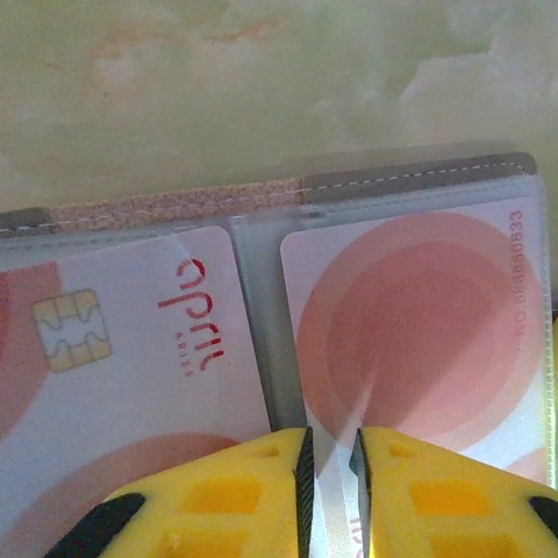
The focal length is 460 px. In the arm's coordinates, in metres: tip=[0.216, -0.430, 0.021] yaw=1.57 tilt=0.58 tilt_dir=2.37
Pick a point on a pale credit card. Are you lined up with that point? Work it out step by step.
Pale credit card: at (109, 371)
Where the gripper would land: (335, 421)
Error right in the picture ≈ -0.042 m
Error up in the picture ≈ 0.018 m
Picture right, in the arm's axes = (cos(yaw), sin(yaw)) = (cos(1.57), sin(1.57)) = (0.001, 1.000)
Picture up, in the arm's axes = (-sin(yaw), cos(yaw)) = (-1.000, 0.001)
Move = error right × picture right + error up × picture up = -0.042 × (0.001, 1.000) + 0.018 × (-1.000, 0.001) = (-0.018, -0.042) m
Target = tip + move = (0.216, -0.430) + (-0.018, -0.042) = (0.198, -0.472) m
Distance to move = √((-0.018)² + (-0.042)²) = 0.046 m
Lined up (within 0.02 m)? 0.046 ≥ 0.02, so no
